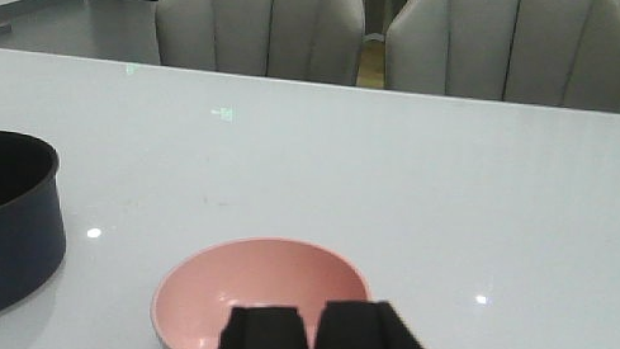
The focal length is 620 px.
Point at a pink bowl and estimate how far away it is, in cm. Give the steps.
Pixel: (251, 272)
Endpoints: (157, 330), (352, 266)
Span in pixels = √((352 − 157)² + (330 − 266)²) = 205 px
Physical span ≈ 13.4 cm
Distance from the camera = focal length × physical span ÷ span in pixels = 620 × 13.4 ÷ 205 = 40.5 cm
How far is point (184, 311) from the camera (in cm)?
39.8
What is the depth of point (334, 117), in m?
0.826
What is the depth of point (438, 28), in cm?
124.7
